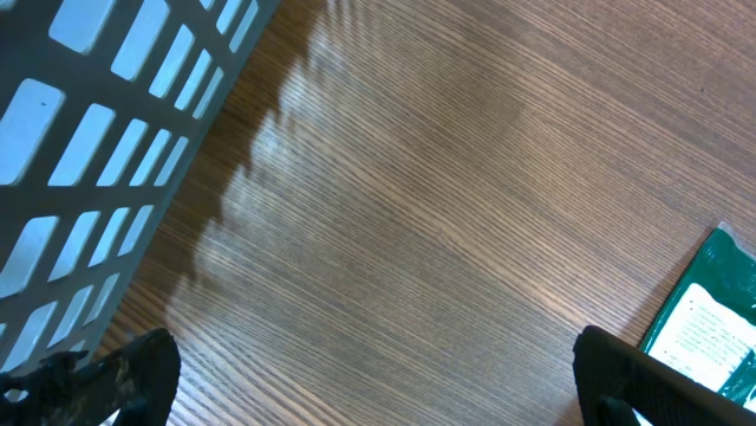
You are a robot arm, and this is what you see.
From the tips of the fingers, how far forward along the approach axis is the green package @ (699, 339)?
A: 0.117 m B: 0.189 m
A: 0.117 m
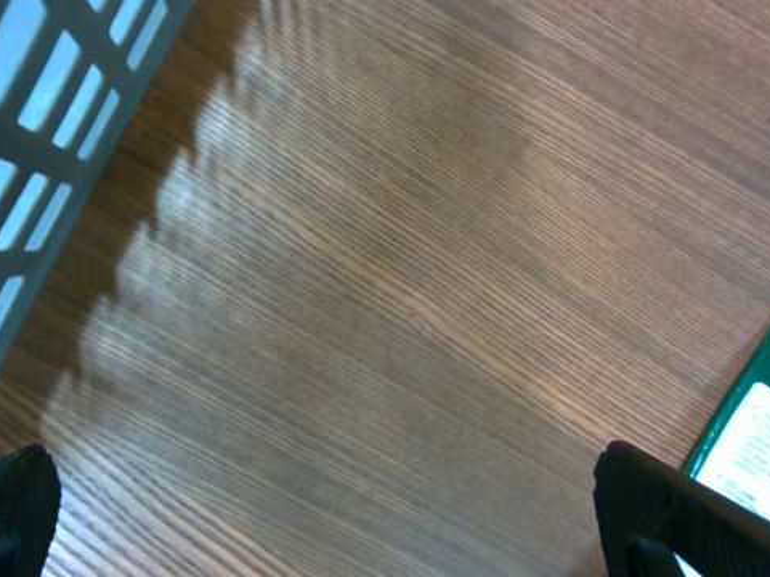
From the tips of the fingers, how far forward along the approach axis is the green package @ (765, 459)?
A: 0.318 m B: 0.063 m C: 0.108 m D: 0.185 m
C: 0.108 m
